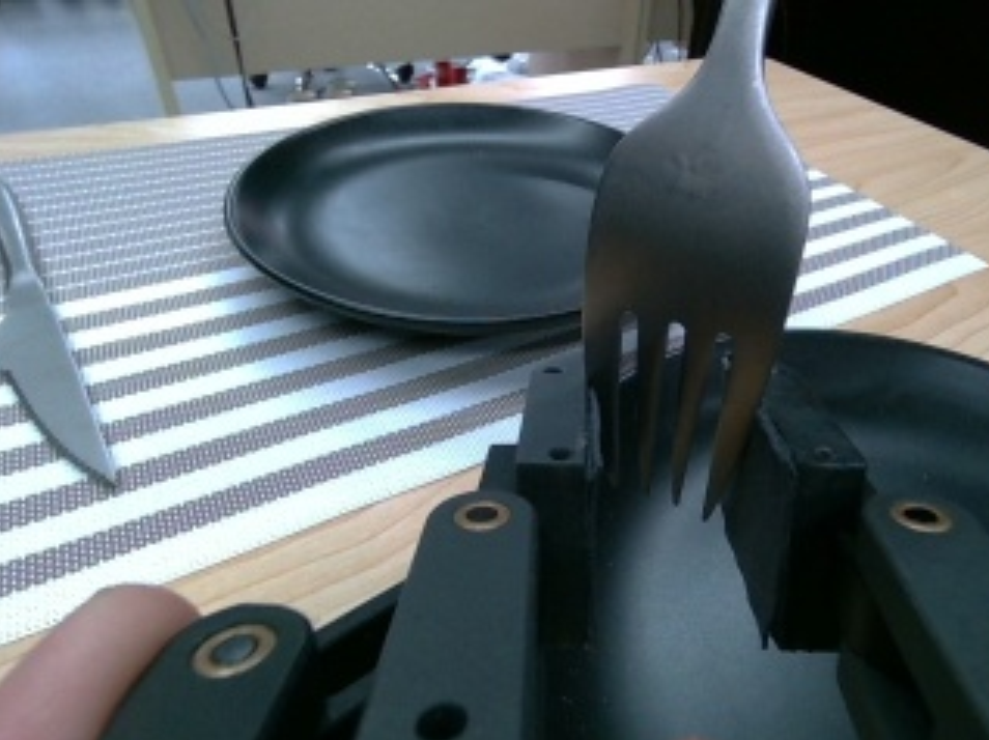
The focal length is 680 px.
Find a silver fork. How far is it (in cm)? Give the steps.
Position in the image: (704, 194)
Edges: (593, 224), (793, 271)
Apparent span = √((793 − 593)² + (271 − 224)²) = 205 px
True span ≈ 2.4 cm
Distance from the camera = focal length × true span ÷ apparent span = 680 × 2.4 ÷ 205 = 8.0 cm
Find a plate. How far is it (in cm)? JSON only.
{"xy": [408, 209], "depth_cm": 32.2}
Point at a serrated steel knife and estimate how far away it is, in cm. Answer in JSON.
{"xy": [29, 343], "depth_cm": 23.5}
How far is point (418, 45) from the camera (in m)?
1.586
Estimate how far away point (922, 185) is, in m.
0.427
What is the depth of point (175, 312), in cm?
26.1
